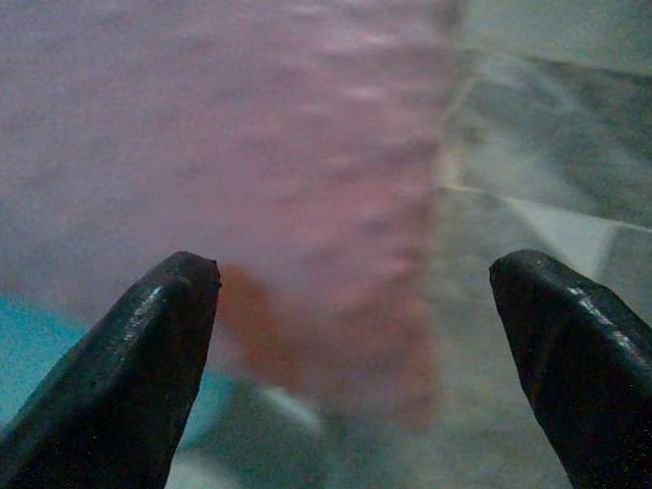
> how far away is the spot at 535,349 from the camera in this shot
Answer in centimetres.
approx. 8.2 centimetres
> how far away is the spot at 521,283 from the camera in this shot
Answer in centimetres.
approx. 8.6 centimetres
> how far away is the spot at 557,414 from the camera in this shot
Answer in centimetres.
approx. 7.6 centimetres
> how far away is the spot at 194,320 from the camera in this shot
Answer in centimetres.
approx. 8.5 centimetres
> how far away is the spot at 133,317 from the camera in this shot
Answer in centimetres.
approx. 6.8 centimetres
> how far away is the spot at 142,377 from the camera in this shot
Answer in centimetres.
approx. 6.5 centimetres
